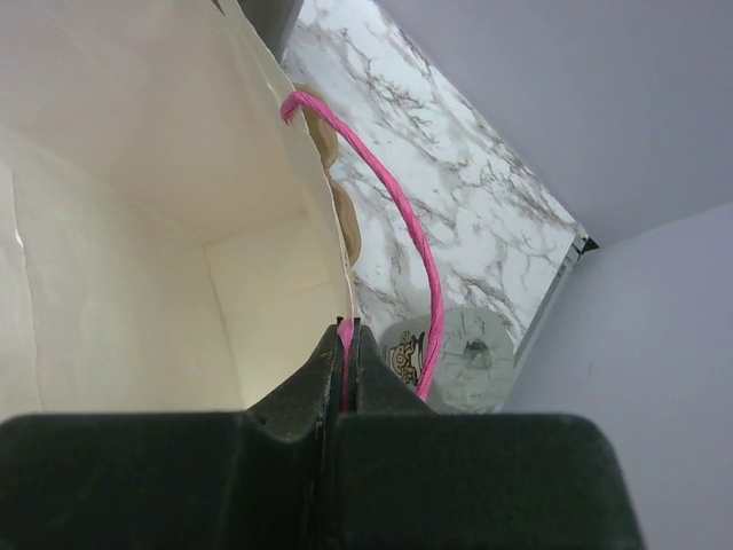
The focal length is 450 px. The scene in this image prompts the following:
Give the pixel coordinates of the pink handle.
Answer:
[396,193]

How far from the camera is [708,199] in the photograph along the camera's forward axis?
58.6 centimetres

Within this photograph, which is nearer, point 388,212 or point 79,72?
point 79,72

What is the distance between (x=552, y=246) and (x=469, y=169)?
17.9 cm

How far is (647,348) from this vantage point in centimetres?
50.6

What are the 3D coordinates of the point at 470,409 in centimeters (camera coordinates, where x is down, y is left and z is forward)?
(12.1, -9.2, 41.2)

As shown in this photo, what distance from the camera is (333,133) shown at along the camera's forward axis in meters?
0.479

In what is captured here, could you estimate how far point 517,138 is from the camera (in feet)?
2.254

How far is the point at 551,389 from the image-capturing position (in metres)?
0.578

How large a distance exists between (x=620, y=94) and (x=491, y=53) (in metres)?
0.175

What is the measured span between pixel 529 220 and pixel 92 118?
1.949 feet

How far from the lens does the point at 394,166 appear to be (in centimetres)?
59.1

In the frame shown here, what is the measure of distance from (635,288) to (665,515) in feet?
1.016

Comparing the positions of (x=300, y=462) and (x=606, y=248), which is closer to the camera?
(x=300, y=462)

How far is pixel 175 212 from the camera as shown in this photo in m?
0.301

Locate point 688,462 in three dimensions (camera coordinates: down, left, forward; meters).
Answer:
(0.160, -0.276, 0.384)

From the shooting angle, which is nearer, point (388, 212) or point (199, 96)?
point (199, 96)

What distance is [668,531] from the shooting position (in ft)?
1.183
